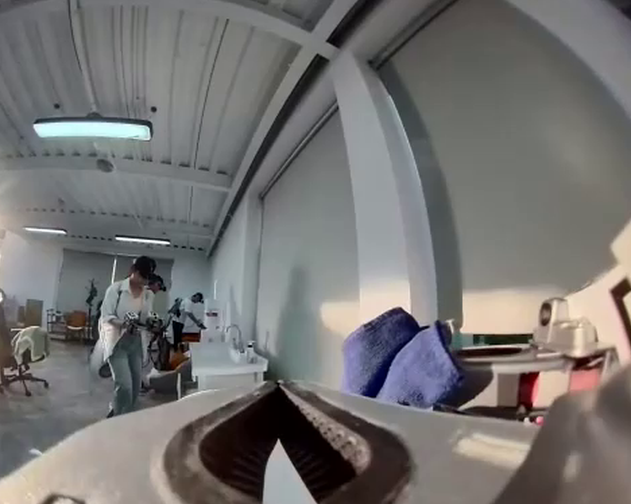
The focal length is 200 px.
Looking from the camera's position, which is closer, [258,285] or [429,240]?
[429,240]

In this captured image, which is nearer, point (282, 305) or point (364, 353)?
point (364, 353)

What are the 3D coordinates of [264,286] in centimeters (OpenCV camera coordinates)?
(-50.1, 33.9, 196.0)

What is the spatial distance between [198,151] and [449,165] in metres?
2.356

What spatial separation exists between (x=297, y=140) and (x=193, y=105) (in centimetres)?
99.1

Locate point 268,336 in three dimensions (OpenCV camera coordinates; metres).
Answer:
(-0.405, 0.754, 1.679)

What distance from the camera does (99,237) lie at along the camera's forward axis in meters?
2.815

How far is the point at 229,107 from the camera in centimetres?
158.4

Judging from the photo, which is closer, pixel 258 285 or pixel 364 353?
pixel 364 353

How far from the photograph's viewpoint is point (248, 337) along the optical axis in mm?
1933

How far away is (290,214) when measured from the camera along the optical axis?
1.773 m

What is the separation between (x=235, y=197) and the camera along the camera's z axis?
9.277 ft

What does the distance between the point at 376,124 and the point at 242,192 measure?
2.331 meters

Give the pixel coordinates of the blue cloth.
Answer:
[407,360]

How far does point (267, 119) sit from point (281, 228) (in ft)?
3.145

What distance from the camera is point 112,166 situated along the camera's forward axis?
142.6cm

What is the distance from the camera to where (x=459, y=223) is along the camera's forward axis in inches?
25.62

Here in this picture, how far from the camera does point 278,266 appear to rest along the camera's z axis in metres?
1.780
